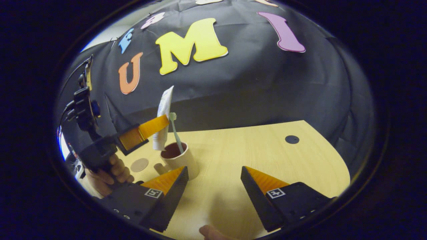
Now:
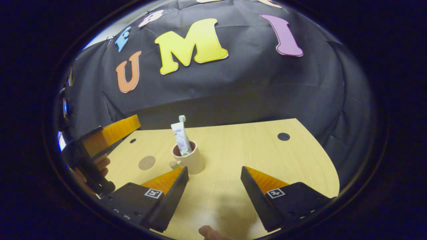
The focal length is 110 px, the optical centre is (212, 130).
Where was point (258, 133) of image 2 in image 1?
[263, 136]
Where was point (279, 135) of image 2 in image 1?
[286, 138]
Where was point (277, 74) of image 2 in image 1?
[281, 71]
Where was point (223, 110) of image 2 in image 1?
[224, 111]
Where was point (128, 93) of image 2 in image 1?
[129, 94]
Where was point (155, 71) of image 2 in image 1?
[155, 71]
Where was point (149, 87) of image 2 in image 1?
[149, 87]
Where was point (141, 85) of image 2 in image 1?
[141, 86]
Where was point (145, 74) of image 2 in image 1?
[146, 75]
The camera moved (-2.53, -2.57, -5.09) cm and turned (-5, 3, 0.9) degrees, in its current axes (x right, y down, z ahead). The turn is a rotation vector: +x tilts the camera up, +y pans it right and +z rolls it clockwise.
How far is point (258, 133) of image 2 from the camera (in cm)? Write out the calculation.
Same point in image 1: (263, 136)
Lens distortion: too large to triangulate
Estimated depth ≈ 42.2 cm
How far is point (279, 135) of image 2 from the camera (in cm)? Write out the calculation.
Same point in image 1: (286, 138)
Lens distortion: too large to triangulate
Estimated depth ≈ 38.2 cm
